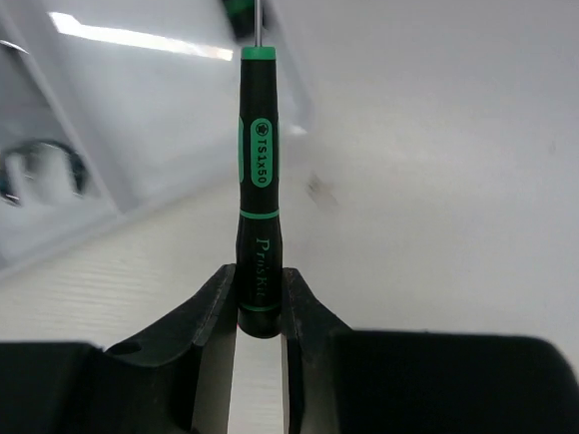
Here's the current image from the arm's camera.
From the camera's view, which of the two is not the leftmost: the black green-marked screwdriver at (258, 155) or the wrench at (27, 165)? The black green-marked screwdriver
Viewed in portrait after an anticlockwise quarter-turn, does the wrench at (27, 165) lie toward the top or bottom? Bottom
